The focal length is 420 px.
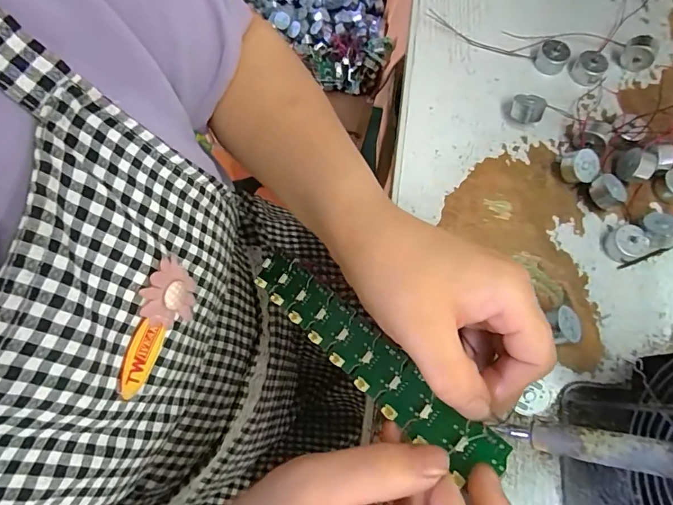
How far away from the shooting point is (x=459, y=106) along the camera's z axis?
32.8cm

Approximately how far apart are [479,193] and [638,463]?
197mm

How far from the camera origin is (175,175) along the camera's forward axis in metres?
0.226

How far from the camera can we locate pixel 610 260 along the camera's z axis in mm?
287

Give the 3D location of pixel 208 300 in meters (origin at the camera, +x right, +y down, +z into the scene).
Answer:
(-0.077, 0.029, 0.261)

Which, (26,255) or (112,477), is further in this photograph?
(112,477)

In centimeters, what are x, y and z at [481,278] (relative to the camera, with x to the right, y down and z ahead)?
(6.3, 1.1, 18.3)

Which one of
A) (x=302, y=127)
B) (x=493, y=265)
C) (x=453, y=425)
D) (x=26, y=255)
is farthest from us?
(x=302, y=127)

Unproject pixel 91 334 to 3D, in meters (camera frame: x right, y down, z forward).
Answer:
(-0.105, 0.035, 0.186)

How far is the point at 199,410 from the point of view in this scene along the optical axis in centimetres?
31.9

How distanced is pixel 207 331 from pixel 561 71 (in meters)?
0.334

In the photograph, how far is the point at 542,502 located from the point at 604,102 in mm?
291

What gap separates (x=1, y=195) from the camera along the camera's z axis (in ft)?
0.516

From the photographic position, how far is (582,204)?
0.300 metres

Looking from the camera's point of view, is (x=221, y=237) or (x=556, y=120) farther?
(x=556, y=120)

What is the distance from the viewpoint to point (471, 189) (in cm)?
30.5

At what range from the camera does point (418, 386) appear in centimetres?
22.1

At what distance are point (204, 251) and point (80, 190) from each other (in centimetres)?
7.5

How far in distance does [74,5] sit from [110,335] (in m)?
0.143

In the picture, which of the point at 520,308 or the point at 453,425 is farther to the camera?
the point at 453,425

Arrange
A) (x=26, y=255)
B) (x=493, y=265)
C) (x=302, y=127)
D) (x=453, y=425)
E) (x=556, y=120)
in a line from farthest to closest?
(x=556, y=120)
(x=302, y=127)
(x=453, y=425)
(x=493, y=265)
(x=26, y=255)

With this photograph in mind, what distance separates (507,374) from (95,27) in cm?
24.4

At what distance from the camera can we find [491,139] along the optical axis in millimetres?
318
